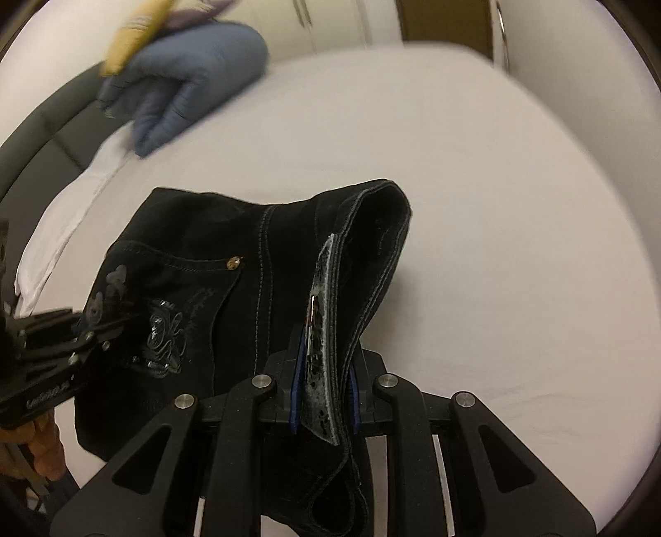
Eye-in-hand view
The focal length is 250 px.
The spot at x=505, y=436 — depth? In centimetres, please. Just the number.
4.8
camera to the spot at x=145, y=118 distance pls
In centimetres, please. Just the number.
66.4
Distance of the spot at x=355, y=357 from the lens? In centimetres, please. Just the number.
9.4
